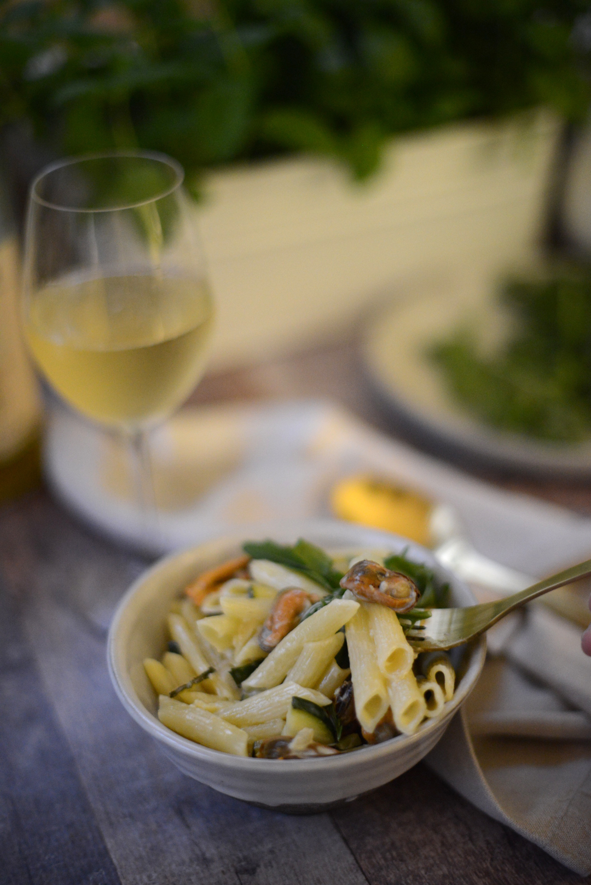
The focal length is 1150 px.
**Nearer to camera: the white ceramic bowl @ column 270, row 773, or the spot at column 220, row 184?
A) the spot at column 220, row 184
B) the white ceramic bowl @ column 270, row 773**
B) the white ceramic bowl @ column 270, row 773

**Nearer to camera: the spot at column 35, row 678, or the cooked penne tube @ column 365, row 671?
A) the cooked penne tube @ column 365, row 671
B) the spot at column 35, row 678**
A) the cooked penne tube @ column 365, row 671

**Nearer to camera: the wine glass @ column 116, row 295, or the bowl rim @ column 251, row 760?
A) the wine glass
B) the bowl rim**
B) the bowl rim

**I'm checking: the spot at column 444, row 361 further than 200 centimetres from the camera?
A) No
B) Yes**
A) No

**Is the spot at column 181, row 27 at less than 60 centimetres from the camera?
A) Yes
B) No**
B) No

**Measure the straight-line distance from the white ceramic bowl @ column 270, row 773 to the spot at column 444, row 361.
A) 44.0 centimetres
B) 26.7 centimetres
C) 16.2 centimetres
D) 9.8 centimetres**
A) 44.0 centimetres

